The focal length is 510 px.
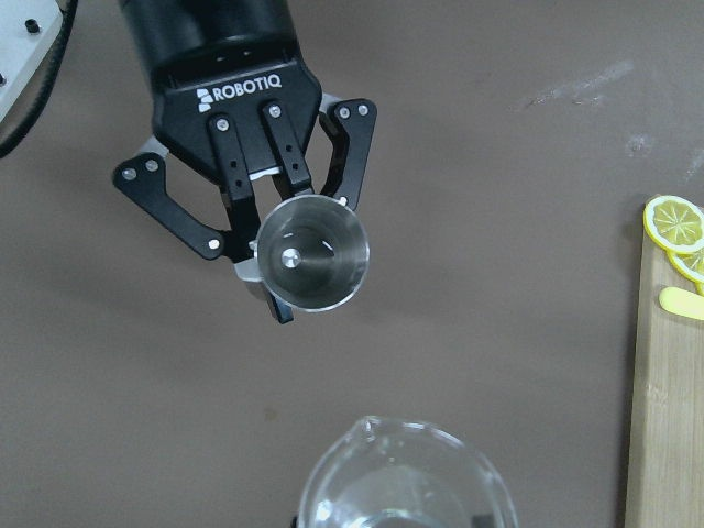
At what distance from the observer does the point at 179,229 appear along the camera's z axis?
22.1cm

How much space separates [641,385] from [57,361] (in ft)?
1.450

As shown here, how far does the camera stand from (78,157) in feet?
1.380

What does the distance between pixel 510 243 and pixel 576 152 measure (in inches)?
4.94

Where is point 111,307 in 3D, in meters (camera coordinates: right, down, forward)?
(-0.182, 0.034, 0.383)

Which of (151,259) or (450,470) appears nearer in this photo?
(450,470)

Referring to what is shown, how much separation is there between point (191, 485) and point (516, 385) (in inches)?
9.89

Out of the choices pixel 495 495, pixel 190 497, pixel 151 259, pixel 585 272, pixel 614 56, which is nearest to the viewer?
pixel 190 497

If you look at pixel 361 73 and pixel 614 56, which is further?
pixel 614 56

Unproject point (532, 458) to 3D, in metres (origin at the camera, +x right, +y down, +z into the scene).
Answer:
(0.135, 0.148, 0.383)

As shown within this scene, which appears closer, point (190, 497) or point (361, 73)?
point (190, 497)

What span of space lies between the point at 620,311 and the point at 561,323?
0.057 metres

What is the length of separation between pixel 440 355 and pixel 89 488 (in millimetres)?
265

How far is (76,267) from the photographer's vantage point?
389 millimetres

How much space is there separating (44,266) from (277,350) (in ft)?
0.619

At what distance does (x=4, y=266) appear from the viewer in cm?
38.3

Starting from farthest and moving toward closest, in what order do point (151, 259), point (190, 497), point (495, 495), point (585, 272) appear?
point (585, 272) > point (151, 259) > point (495, 495) > point (190, 497)

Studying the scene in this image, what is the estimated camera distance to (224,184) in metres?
0.220

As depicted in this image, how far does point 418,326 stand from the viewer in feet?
1.338

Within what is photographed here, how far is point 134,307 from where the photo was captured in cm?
38.5

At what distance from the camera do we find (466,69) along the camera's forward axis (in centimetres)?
50.5

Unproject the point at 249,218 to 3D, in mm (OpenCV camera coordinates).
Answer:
(-47, -20, 228)

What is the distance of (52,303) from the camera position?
0.378 meters
